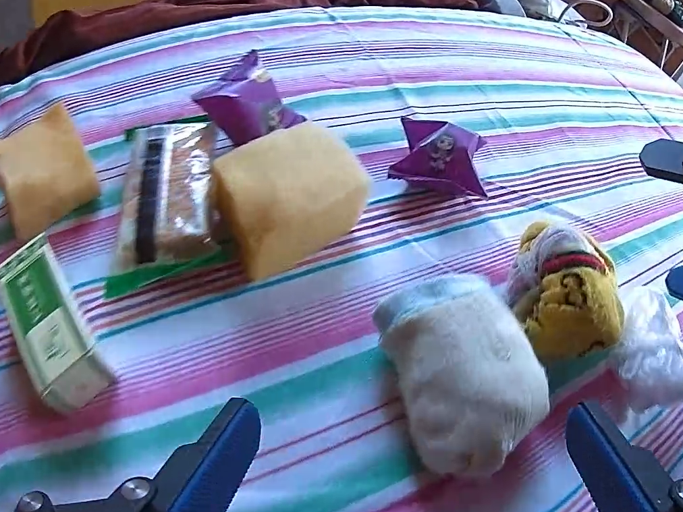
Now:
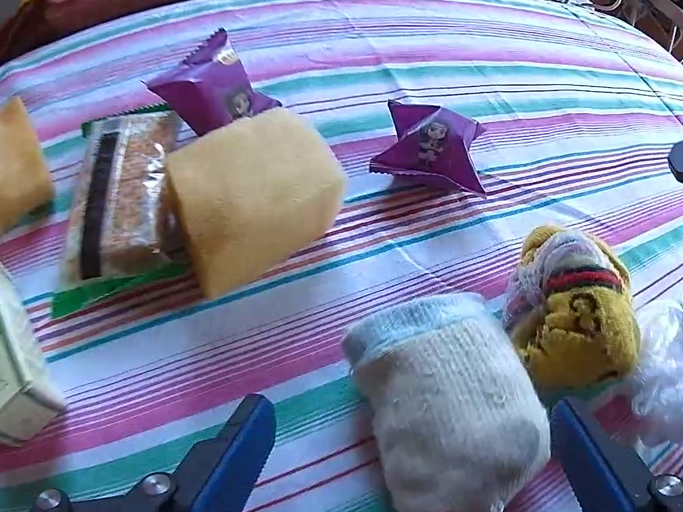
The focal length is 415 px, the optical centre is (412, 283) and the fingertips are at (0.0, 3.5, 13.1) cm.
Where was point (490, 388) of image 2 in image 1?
[498, 345]
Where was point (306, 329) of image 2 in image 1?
[339, 308]
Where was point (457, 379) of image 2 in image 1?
[471, 337]
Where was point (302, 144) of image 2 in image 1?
[333, 152]
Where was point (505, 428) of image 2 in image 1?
[511, 377]
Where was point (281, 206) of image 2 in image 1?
[317, 204]
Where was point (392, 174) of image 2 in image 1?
[407, 180]
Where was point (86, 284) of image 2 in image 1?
[140, 268]
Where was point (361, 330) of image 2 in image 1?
[390, 302]
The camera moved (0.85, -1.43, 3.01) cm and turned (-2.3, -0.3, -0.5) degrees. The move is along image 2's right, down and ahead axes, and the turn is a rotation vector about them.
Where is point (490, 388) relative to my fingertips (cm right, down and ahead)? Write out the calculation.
Match in image 1: (498, 345)
Lens distortion: small
Corrected for the turn = (498, 345) rotated by (2.3, 0.3, 0.5) degrees = (499, 329)
Parallax in y = 329 − 388 = -59 px
Pixels from centre = 329 − 283 = 46 px
Depth = (focal length × move down − pixels from centre × move ahead) ÷ parallax = (415 × (-1.43) − 46 × 3.01) ÷ (-59) = (-593.45 − 138.46) ÷ (-59) = -731.91 ÷ (-59) = 12.4 cm
Right of the camera ≈ 2.4 cm
Down from the camera ≈ 3.3 cm
From the fingertips = (right, down, depth) − fingertips = (2.4, 3.3, 12.4) − (0.0, 3.5, 13.1) = (2.4, -0.2, -0.7) cm
Is that point where the fingertips would close? maybe
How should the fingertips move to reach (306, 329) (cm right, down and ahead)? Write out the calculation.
Match in image 1: (339, 308)
Lens distortion: small
Corrected for the turn = (339, 308) rotated by (2.3, 0.3, 0.5) degrees = (341, 291)
Parallax in y = 291 − 329 = -38 px
Pixels from centre = 291 − 283 = 8 px
Depth = (focal length × move down − pixels from centre × move ahead) ÷ parallax = (415 × (-1.43) − 8 × 3.01) ÷ (-38) = (-593.45 − 24.08) ÷ (-38) = -617.53 ÷ (-38) = 16.3 cm
Right of the camera ≈ -4.3 cm
Down from the camera ≈ 1.9 cm
From the fingertips = (right, down, depth) − fingertips = (-4.3, 1.9, 16.3) − (0.0, 3.5, 13.1) = (-4.3, -1.6, 3.2) cm
Is that point where the fingertips would close? no
